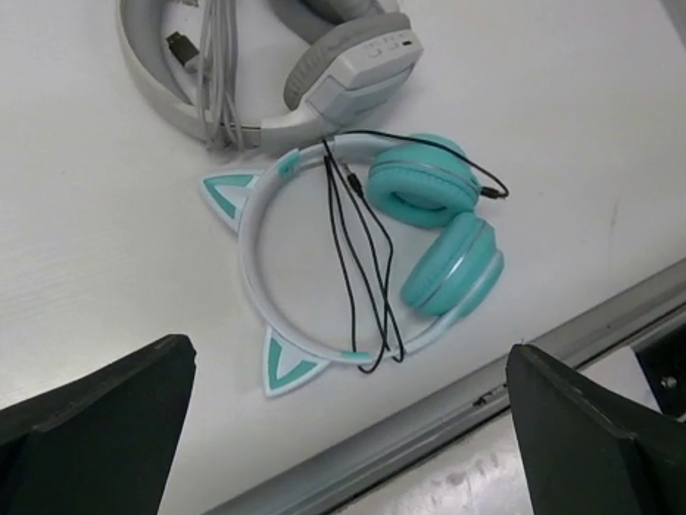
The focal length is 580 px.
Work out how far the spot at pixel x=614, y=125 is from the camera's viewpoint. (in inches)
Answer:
23.8
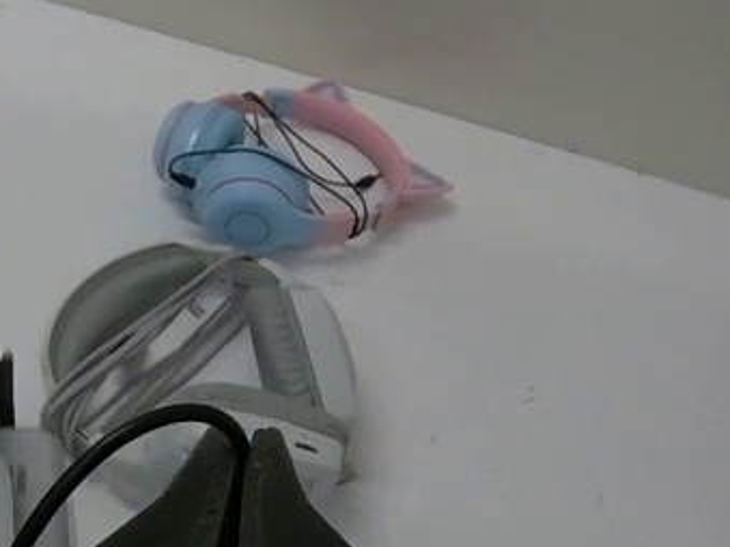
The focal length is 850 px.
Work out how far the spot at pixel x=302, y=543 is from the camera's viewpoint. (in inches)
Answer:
3.5
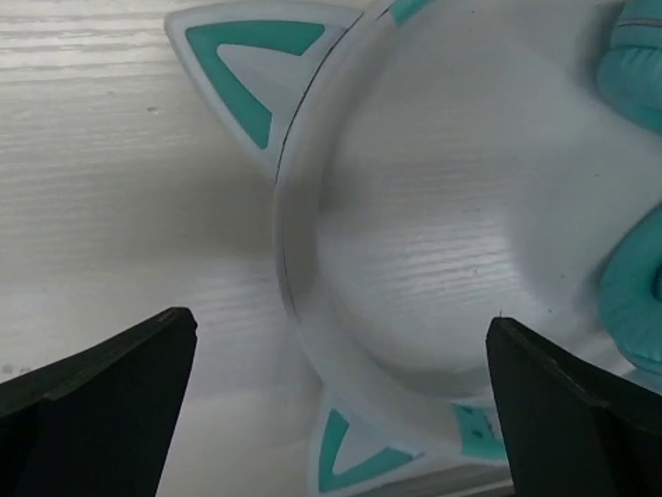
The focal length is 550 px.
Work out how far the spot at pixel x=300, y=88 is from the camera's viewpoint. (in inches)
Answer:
6.9
